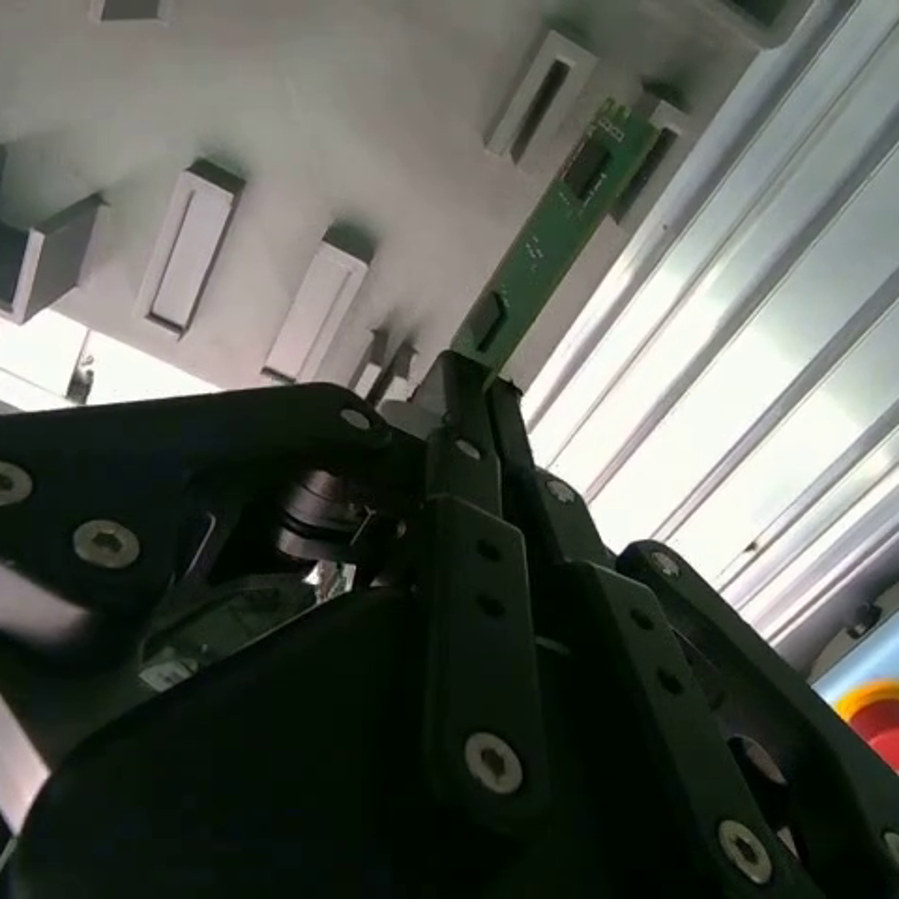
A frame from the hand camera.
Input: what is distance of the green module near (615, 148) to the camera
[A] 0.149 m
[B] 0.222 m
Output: A
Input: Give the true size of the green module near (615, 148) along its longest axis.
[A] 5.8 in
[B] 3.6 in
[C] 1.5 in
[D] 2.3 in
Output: D
